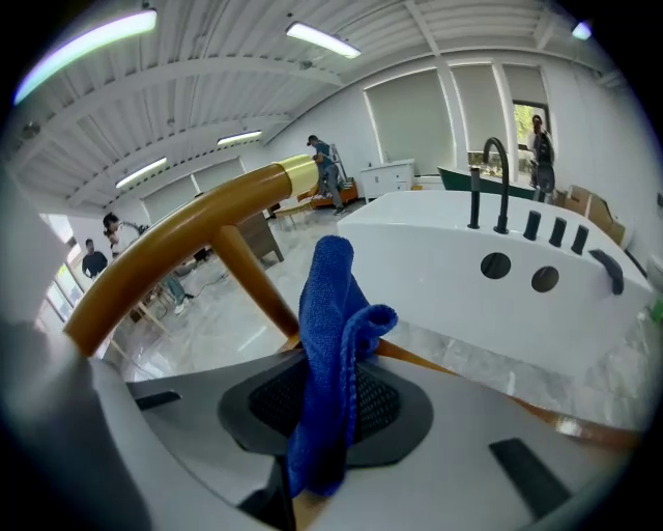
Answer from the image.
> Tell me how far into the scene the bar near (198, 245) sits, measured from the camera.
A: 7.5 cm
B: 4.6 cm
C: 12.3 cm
A: 7.5 cm
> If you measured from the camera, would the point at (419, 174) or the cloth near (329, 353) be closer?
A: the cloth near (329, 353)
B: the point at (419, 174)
A: the cloth near (329, 353)
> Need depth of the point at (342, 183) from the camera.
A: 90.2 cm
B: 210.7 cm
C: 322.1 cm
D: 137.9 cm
C: 322.1 cm
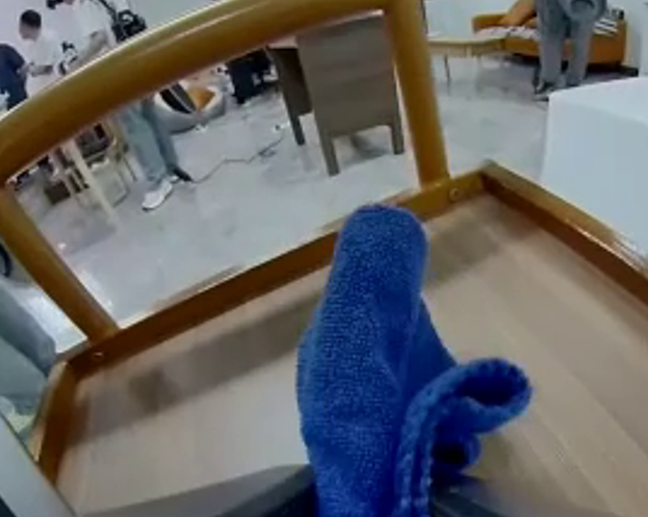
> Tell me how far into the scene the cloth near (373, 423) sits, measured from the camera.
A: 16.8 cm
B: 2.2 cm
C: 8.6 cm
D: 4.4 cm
C: 8.6 cm
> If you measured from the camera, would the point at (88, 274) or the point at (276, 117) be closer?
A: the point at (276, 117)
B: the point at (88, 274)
B: the point at (88, 274)
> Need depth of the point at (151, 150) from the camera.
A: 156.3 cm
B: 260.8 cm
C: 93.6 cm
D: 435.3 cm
B: 260.8 cm
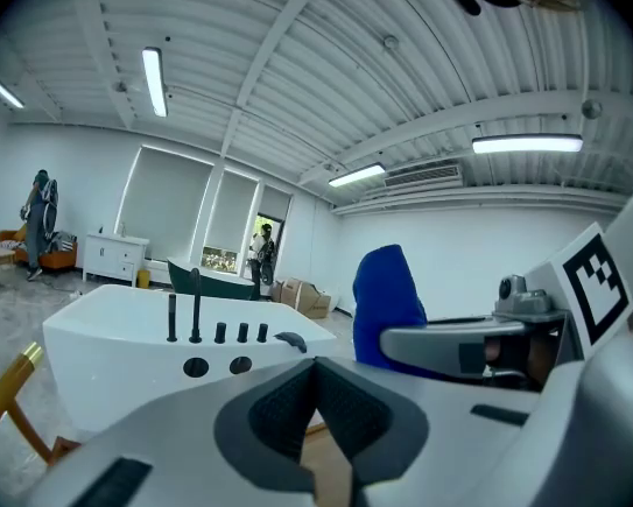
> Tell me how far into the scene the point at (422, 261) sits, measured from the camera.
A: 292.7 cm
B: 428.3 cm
A: 292.7 cm
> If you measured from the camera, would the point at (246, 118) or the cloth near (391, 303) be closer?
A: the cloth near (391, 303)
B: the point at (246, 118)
A: the cloth near (391, 303)
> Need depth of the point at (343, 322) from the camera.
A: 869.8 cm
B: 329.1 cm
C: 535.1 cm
B: 329.1 cm
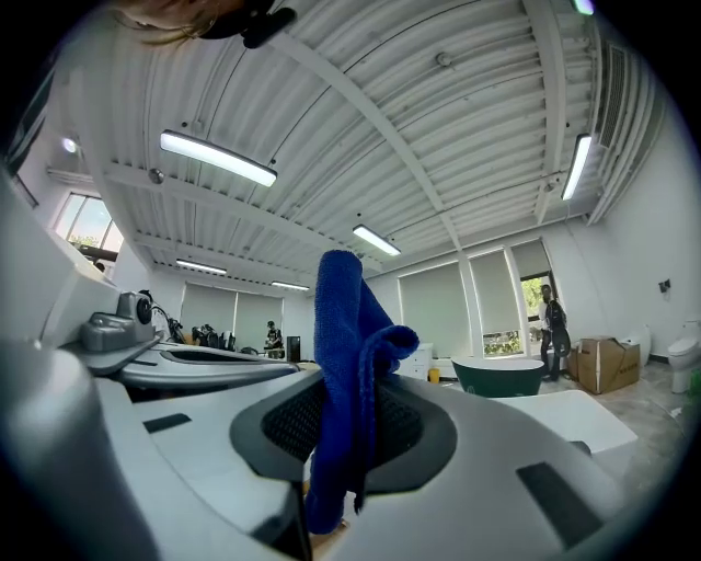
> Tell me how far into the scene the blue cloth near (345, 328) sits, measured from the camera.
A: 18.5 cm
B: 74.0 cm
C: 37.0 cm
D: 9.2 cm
D: 9.2 cm
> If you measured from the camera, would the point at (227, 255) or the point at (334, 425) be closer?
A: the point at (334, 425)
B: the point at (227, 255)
A: the point at (334, 425)
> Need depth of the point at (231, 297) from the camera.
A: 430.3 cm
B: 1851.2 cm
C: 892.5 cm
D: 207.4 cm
A: 430.3 cm
